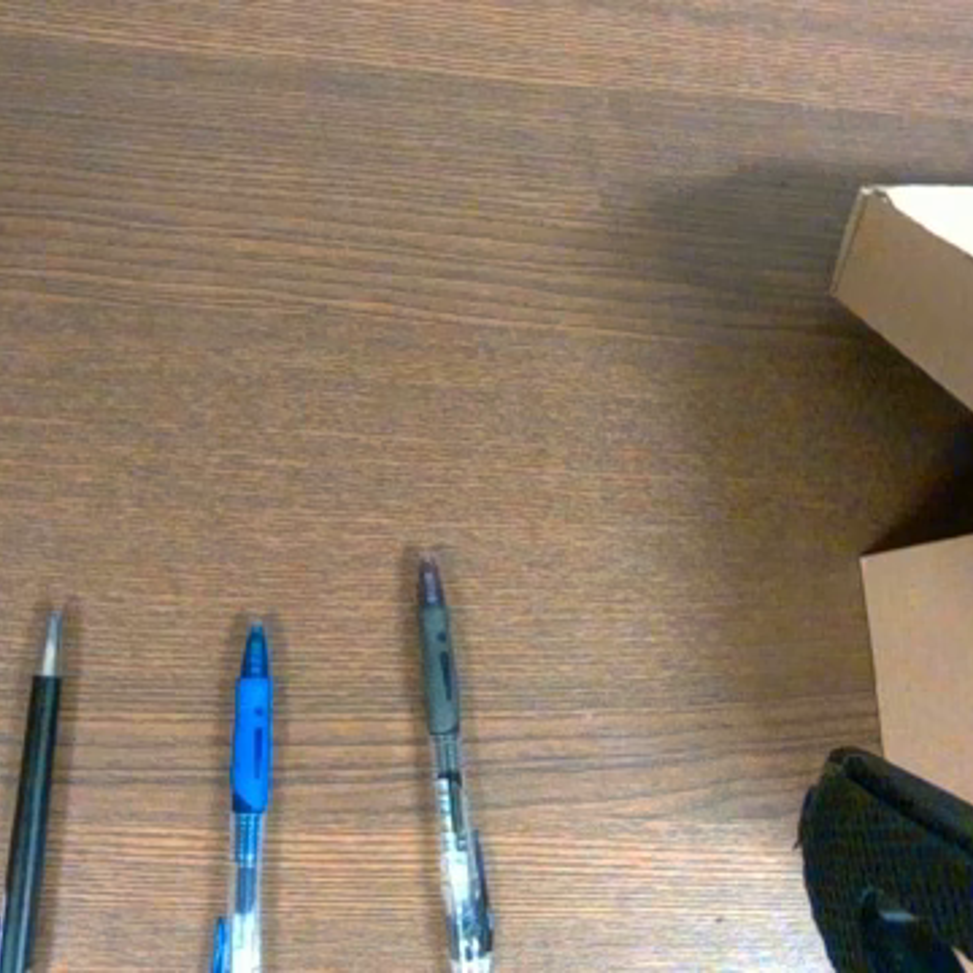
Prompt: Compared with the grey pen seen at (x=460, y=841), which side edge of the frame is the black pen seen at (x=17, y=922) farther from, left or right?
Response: right

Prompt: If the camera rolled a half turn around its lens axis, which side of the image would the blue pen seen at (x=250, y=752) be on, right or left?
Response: right

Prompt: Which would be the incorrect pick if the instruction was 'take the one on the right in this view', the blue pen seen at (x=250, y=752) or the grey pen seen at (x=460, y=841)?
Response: the blue pen

